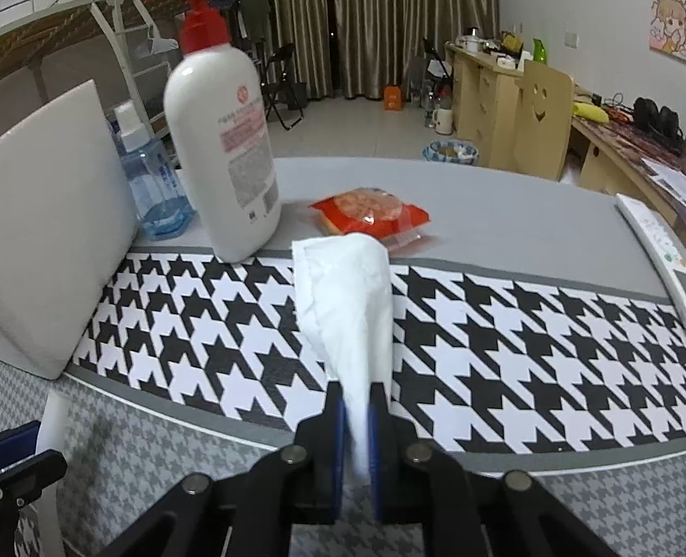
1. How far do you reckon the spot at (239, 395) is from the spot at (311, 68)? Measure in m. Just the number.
3.73
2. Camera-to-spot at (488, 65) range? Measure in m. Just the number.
1.21
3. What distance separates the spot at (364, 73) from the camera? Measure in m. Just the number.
2.98
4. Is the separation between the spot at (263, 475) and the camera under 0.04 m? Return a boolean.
False
